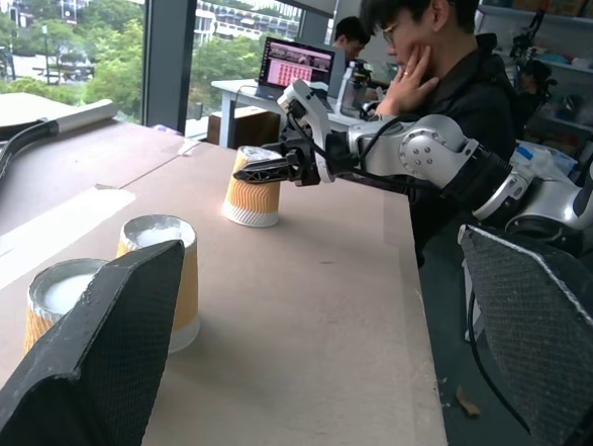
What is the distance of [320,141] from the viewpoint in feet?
1.47

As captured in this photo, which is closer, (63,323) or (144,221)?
(63,323)

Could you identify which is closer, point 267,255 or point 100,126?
point 267,255

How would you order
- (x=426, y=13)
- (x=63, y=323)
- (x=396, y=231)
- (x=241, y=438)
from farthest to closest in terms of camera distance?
(x=426, y=13)
(x=396, y=231)
(x=241, y=438)
(x=63, y=323)

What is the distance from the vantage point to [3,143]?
20.22 inches

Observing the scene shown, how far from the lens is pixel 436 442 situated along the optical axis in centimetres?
28.0

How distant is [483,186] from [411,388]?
21.3 cm

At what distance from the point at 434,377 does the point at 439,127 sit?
236 mm

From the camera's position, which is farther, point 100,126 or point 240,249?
point 100,126

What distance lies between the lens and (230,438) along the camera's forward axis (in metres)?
0.24

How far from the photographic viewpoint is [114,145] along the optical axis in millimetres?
616

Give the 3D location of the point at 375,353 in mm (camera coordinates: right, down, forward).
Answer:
(68, 112, 345)

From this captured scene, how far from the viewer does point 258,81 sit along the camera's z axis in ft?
4.25

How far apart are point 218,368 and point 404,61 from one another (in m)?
0.79

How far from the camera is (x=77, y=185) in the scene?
18.86 inches

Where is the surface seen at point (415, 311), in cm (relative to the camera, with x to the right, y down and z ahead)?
(12.2, 9.1, 41.2)

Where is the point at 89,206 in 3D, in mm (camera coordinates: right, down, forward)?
(-232, -18, 443)

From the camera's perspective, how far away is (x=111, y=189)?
0.49 m

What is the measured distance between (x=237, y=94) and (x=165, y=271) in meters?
1.15

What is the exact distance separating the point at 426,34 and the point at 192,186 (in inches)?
23.87

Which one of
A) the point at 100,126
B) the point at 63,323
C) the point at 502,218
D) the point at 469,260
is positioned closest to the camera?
the point at 63,323

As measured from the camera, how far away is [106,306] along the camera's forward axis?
0.06m

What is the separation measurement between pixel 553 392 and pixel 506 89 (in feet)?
3.04
